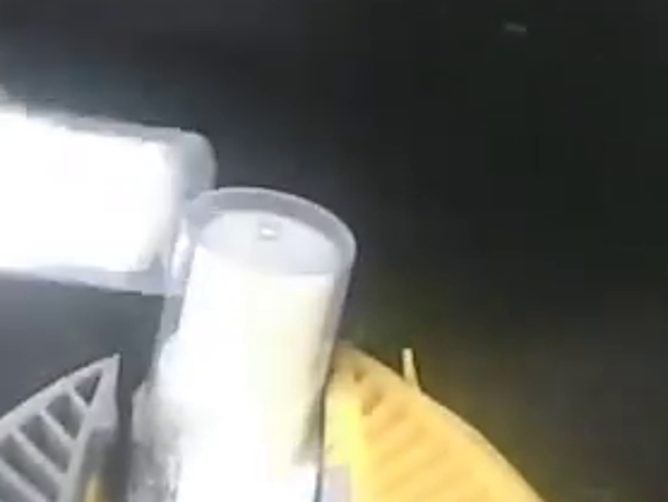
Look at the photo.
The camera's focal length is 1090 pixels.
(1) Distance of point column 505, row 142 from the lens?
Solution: 5.1 in.
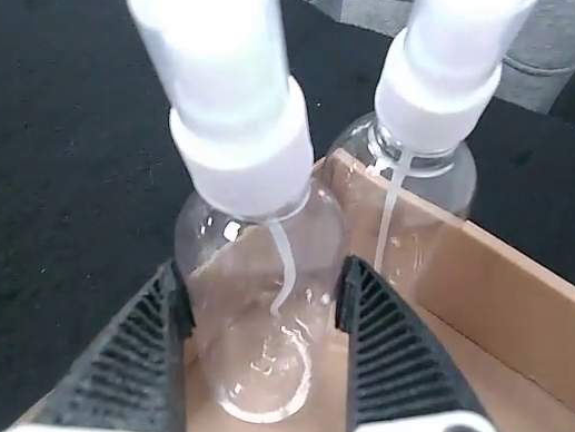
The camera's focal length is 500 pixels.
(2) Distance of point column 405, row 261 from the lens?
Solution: 6.1 in.
